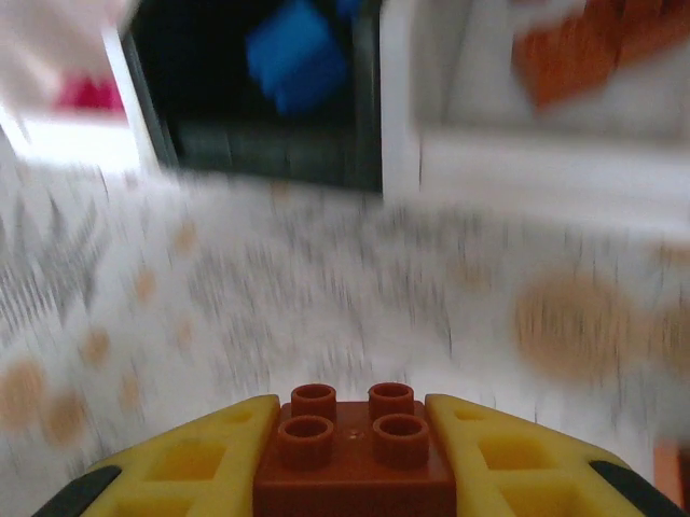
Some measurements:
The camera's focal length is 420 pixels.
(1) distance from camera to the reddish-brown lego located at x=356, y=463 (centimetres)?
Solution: Roughly 7.2 centimetres from the viewpoint.
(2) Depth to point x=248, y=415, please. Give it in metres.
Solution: I'd say 0.081 metres.
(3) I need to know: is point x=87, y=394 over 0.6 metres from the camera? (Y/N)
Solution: N.
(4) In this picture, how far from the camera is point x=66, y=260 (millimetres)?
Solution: About 262 millimetres from the camera.
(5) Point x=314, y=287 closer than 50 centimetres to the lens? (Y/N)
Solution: Y.
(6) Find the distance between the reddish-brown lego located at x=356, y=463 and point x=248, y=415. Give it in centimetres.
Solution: Somewhere around 2.3 centimetres.
